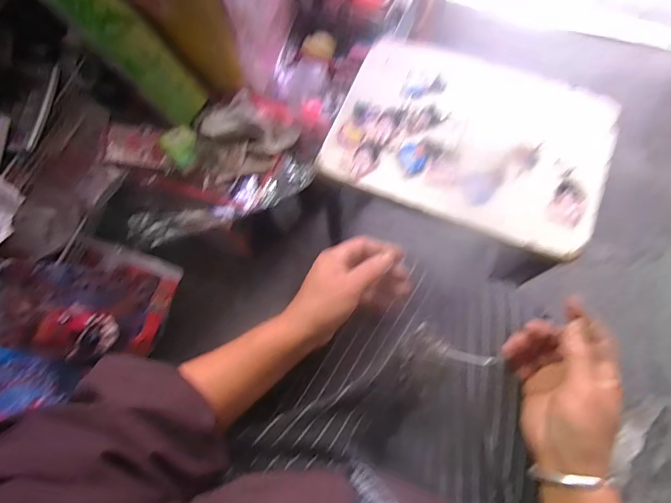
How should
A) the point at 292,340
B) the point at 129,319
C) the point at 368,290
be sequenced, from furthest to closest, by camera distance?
the point at 129,319
the point at 368,290
the point at 292,340

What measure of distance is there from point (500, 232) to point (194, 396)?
37.0 centimetres

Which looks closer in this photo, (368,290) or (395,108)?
(368,290)

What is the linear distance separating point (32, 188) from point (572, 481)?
703mm

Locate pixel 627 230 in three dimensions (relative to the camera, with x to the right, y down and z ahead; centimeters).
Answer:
(65.4, -4.9, 95.5)

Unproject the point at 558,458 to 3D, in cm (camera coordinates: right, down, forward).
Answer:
(18.0, 16.8, 35.1)

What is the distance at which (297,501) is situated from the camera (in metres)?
0.21

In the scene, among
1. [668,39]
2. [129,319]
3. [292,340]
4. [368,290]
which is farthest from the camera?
[668,39]

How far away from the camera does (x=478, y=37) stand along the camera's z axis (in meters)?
1.08

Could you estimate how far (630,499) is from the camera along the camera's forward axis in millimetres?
795

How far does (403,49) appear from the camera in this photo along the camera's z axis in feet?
1.87

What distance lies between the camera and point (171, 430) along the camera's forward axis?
314 mm

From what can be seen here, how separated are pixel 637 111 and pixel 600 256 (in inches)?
15.89

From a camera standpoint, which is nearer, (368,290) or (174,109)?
(368,290)

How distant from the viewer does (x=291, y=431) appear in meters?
0.40

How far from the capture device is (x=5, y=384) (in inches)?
17.13

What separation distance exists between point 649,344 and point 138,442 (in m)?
0.95

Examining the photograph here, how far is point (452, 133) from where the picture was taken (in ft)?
1.72

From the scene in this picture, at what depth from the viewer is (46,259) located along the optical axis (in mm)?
596

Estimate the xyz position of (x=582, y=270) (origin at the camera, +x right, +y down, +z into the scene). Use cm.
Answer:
(53.8, 3.9, 92.9)

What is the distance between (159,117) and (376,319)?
1.571 ft

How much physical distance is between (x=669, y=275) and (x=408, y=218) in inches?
21.49

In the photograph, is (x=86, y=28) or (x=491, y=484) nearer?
(x=491, y=484)
